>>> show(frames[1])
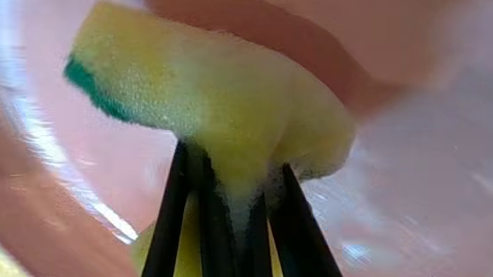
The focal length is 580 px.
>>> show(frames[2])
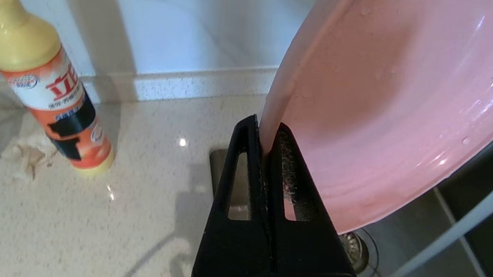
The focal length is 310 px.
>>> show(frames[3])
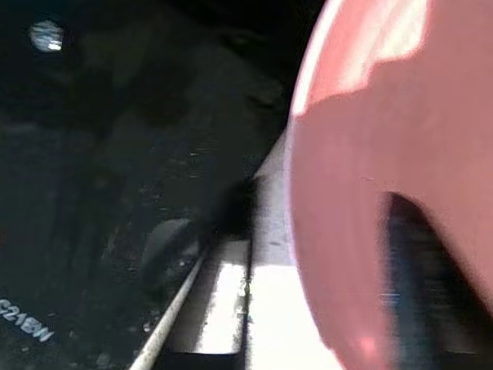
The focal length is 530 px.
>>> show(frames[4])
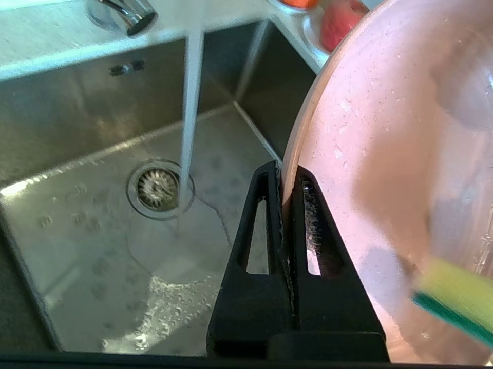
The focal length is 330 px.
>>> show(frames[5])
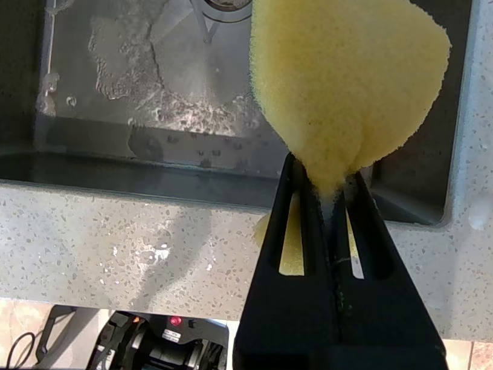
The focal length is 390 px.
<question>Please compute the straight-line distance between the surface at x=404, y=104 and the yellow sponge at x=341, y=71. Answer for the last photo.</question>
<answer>2.1 cm</answer>
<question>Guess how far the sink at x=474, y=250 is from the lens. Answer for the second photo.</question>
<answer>58.2 cm</answer>
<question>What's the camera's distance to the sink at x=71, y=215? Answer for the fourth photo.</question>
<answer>50.2 cm</answer>
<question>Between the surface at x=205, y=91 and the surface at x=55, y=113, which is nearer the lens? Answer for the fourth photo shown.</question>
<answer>The surface at x=55, y=113</answer>
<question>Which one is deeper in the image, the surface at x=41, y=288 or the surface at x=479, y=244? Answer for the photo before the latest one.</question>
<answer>The surface at x=41, y=288</answer>
